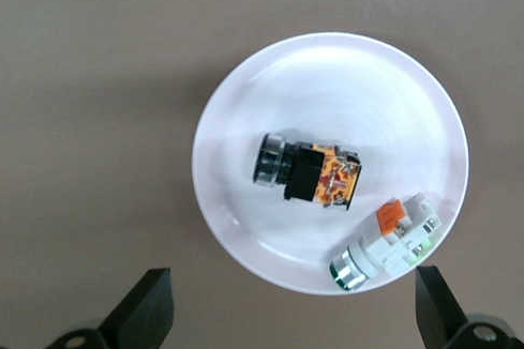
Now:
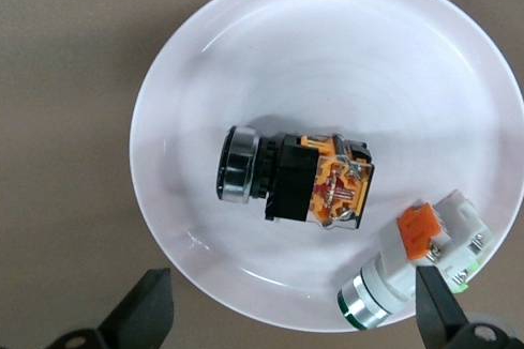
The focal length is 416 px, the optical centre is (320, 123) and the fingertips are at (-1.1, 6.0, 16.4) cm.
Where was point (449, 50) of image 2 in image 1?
[417, 93]
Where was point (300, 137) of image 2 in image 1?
[312, 144]
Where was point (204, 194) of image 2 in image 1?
[241, 181]
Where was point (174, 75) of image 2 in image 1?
[229, 97]
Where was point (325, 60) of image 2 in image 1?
[332, 93]
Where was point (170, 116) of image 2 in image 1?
[223, 125]
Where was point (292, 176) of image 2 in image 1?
[305, 170]
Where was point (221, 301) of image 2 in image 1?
[243, 264]
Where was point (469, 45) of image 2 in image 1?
[431, 91]
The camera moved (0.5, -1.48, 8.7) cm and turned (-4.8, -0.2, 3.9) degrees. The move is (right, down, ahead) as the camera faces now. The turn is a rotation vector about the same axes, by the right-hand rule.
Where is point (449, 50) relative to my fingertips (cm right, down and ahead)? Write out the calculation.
In image 1: (417, 93)
Lens distortion: small
With the camera's turn undone = (417, 93) rotated by (4.8, 0.2, -3.9) degrees = (416, 51)
Shift in x = 416 − 449 = -33 px
Pixels from centre = 416 − 320 = 96 px
Depth = (focal length × move right − pixels from centre × move ahead) ÷ shift = (416 × 0.5 − 96 × 8.7) ÷ (-33) = (208 − 835.2) ÷ (-33) = -627.2 ÷ (-33) = 19.0 cm
Right of the camera = (x − centre x) × depth ÷ focal length = (449 − 320) × 19.0 ÷ 416 = 5.9 cm
Down from the camera = (y − centre y) × depth ÷ focal length = (50 − 123) × 19.0 ÷ 416 = -3.3 cm
Offset = (right, down, depth) − fingertips = (5.9, -3.3, 19.0) − (-1.1, 6.0, 16.4) = (7.0, -9.3, 2.6) cm
Between the fingers? no
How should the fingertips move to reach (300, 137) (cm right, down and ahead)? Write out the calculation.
In image 1: (312, 144)
Lens distortion: small
With the camera's turn undone = (312, 144) rotated by (4.8, 0.2, -3.9) degrees = (314, 110)
Shift in y = 110 − 137 = -27 px
Pixels from centre = 110 − 123 = -13 px
Depth = (focal length × move down − pixels from centre × move ahead) ÷ shift = (416 × (-1.48) − (-13) × 8.7) ÷ (-27) = (-615.68 − (-113.1)) ÷ (-27) = -502.58 ÷ (-27) = 18.6 cm
Right of the camera = (x − centre x) × depth ÷ focal length = (300 − 320) × 18.6 ÷ 416 = -0.9 cm
Down from the camera = (y − centre y) × depth ÷ focal length = (137 − 123) × 18.6 ÷ 416 = 0.6 cm
Offset = (right, down, depth) − fingertips = (-0.9, 0.6, 18.6) − (-1.1, 6.0, 16.4) = (0.2, -5.4, 2.2) cm
Between the fingers? no
